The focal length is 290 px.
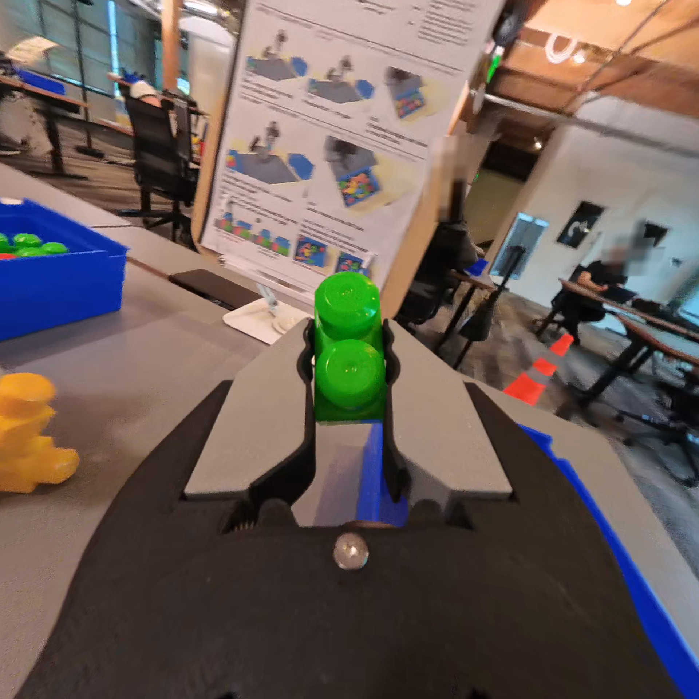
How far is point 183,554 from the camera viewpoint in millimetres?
52

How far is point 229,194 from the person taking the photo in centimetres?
42.1

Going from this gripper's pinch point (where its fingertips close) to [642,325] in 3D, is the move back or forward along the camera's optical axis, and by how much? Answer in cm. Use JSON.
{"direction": "forward", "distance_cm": 227.2}

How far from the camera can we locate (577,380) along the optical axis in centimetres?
306.2

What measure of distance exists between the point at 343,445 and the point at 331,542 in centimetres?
33.6

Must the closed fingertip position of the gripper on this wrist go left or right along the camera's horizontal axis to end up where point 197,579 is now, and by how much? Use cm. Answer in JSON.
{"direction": "left", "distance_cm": 2.4}

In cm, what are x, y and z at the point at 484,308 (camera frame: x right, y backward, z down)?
(95.9, -208.5, -29.4)

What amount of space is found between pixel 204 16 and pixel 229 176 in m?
7.27

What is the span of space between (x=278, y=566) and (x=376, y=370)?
0.225 feet

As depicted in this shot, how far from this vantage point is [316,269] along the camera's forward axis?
421 mm

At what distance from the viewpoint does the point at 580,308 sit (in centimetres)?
377.2

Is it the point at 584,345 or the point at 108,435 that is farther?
the point at 584,345

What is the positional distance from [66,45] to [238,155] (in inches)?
294.05

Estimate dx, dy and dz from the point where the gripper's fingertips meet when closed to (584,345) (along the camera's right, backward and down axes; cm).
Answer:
(353.7, -425.4, -4.3)

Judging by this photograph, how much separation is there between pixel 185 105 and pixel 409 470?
8.398 ft

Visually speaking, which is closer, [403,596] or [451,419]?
[403,596]

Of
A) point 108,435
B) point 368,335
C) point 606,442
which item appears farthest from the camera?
point 606,442

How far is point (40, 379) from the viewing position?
197 mm

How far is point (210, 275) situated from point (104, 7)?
7.39 metres

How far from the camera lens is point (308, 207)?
15.82 inches

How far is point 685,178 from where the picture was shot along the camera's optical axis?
4.78 m

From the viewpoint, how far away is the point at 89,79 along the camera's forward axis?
4.75 metres

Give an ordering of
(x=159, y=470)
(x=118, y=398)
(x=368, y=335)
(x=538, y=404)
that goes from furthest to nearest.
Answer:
1. (x=538, y=404)
2. (x=118, y=398)
3. (x=368, y=335)
4. (x=159, y=470)

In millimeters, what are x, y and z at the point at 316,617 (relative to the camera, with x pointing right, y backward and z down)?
(-5, -43, 39)

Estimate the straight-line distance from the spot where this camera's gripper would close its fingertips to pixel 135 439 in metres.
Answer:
0.28

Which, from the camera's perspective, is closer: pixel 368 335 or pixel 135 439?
pixel 368 335

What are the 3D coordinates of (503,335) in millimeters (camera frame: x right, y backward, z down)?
(1910, -3634, -178)
